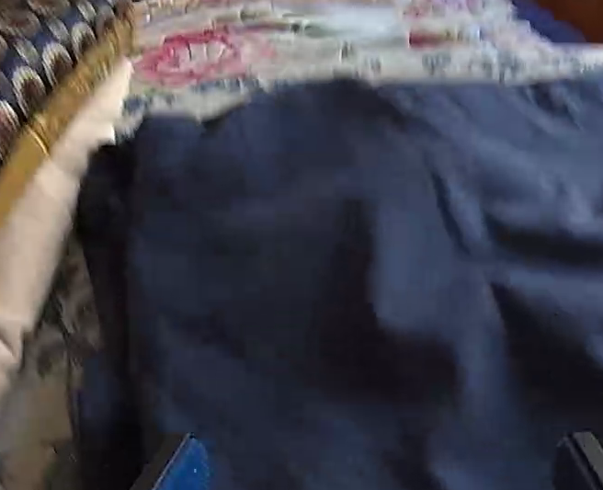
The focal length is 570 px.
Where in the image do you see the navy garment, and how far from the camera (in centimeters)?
(483,279), 16.4 centimeters

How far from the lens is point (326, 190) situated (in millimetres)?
181

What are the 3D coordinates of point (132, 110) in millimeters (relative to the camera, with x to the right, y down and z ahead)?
(-86, -68, 272)

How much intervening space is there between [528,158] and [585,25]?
1693 millimetres

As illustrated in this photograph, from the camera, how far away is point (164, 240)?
16.8cm

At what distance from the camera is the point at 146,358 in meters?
0.145

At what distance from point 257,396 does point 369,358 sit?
1.19 inches

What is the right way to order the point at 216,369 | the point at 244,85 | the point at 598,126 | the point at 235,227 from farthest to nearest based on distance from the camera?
1. the point at 244,85
2. the point at 598,126
3. the point at 235,227
4. the point at 216,369

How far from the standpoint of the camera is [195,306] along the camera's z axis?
156 mm

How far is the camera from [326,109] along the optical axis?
0.721ft

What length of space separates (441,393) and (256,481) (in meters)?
0.051

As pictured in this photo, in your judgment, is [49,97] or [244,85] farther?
[244,85]

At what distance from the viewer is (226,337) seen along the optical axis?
0.150 meters

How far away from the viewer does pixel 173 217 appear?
0.174 m

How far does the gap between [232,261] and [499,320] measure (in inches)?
3.14

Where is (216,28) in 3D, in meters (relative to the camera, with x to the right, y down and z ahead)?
(-0.173, -0.422, 1.043)

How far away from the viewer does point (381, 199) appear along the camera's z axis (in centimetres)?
17.9

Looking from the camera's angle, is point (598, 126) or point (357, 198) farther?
point (598, 126)
